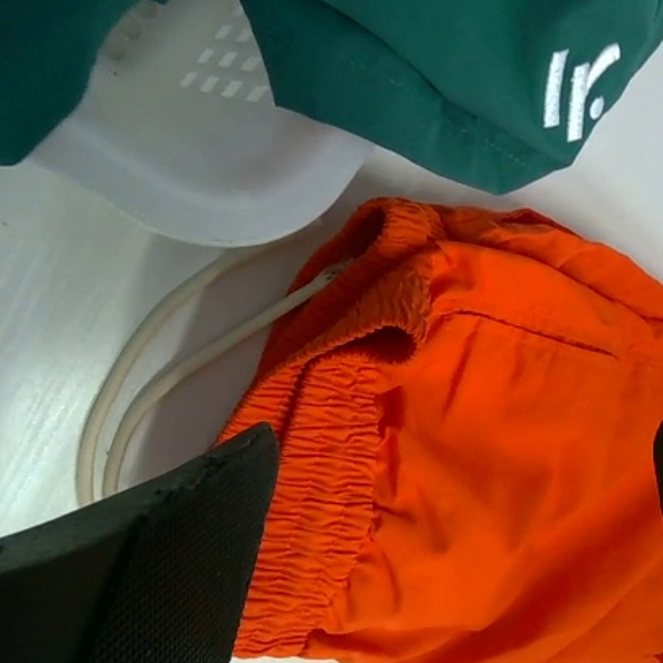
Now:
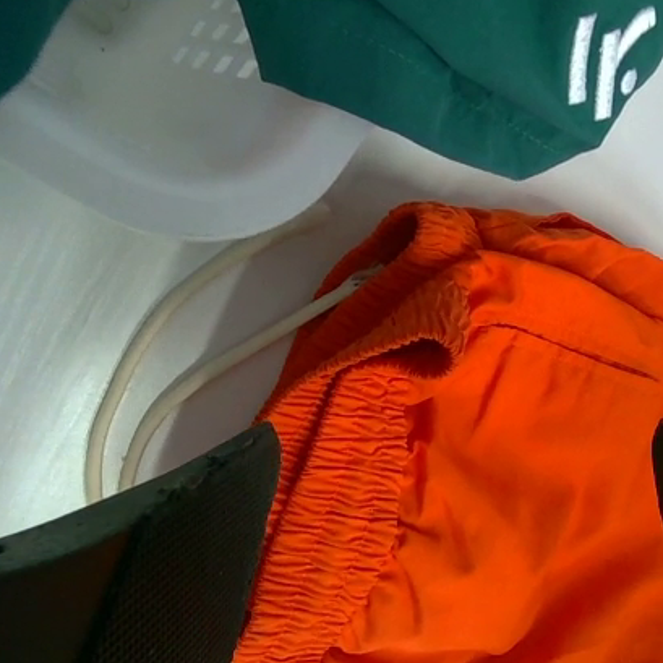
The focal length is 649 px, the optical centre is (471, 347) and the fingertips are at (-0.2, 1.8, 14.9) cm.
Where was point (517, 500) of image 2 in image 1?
[491, 481]
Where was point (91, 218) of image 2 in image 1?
[113, 228]
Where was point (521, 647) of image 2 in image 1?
[501, 623]
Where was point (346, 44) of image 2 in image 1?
[352, 76]
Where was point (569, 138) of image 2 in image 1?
[544, 157]
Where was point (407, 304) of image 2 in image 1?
[370, 294]
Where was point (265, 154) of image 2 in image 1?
[276, 169]
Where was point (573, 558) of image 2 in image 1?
[550, 536]
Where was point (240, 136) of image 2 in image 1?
[254, 154]
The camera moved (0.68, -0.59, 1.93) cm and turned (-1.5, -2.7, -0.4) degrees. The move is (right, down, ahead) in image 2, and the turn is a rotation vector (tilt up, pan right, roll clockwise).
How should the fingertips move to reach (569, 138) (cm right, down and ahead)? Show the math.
In image 1: (544, 157)
Lens distortion: small
With the camera's turn undone = (544, 157) rotated by (1.5, 2.7, 0.4) degrees = (577, 138)
Parallax in x = 577 - 569 = 8 px, too small to triangulate
Depth by eye: about 17.4 cm
Right of the camera = (x - centre x) * depth / focal length = (569 - 471) * 17.4 / 649 = 2.6 cm
Down from the camera = (y - centre y) * depth / focal length = (138 - 347) * 17.4 / 649 = -5.6 cm
Offset = (right, down, depth) - fingertips = (2.6, -5.6, 17.4) - (-0.2, 1.8, 14.9) = (2.8, -7.4, 2.5) cm
Is that point where the fingertips would close? no
